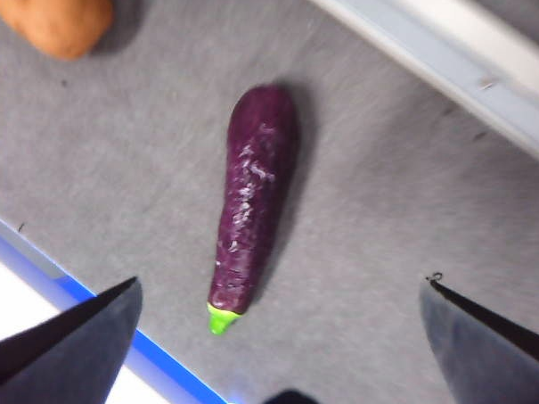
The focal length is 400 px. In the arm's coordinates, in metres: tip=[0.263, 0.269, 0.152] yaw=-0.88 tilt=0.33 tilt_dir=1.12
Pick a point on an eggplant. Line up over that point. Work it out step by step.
Eggplant: at (263, 137)
Where the gripper would land: (312, 233)
Gap right in the image ≈ -0.029 m
Gap up in the image ≈ 0.061 m
Image right, in the arm's axes = (cos(yaw), sin(yaw)) = (cos(-0.88), sin(-0.88)) = (0.637, -0.771)
Image up, in the arm's axes = (-sin(yaw), cos(yaw)) = (0.771, 0.637)
Move = gap right · image right + gap up · image up = -0.029 · (0.637, -0.771) + 0.061 · (0.771, 0.637) = (0.029, 0.061) m
Target = tip + move = (0.263, 0.269) + (0.029, 0.061) = (0.292, 0.330) m
Length of the move = √(0.029² + 0.061²) = 0.068 m
Lined up already (within 0.02 m)? 0.068 ≥ 0.02, so no
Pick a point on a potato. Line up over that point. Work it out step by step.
Potato: at (62, 26)
Where the gripper would land: (312, 233)
Gap right in the image ≈ -0.142 m
Gap up in the image ≈ 0.121 m
Image right, in the arm's axes = (cos(yaw), sin(yaw)) = (cos(-0.88), sin(-0.88)) = (0.637, -0.771)
Image up, in the arm's axes = (-sin(yaw), cos(yaw)) = (0.771, 0.637)
Move = gap right · image right + gap up · image up = -0.142 · (0.637, -0.771) + 0.121 · (0.771, 0.637) = (0.003, 0.187) m
Target = tip + move = (0.263, 0.269) + (0.003, 0.187) = (0.266, 0.456) m
Length of the move = √(0.003² + 0.187²) = 0.187 m
Lined up already (within 0.02 m)? 0.187 ≥ 0.02, so no
